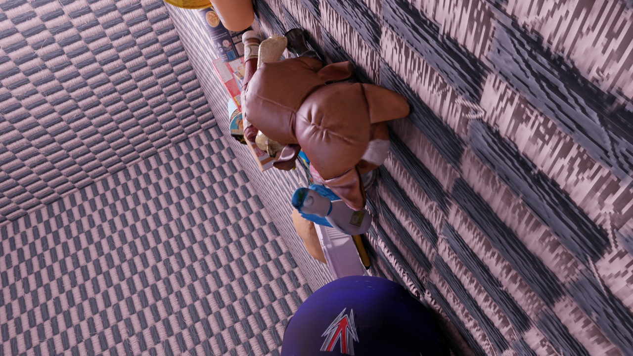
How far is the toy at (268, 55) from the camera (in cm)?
60.0
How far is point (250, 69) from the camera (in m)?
0.777
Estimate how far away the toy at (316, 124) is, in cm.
49.7
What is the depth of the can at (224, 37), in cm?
89.6
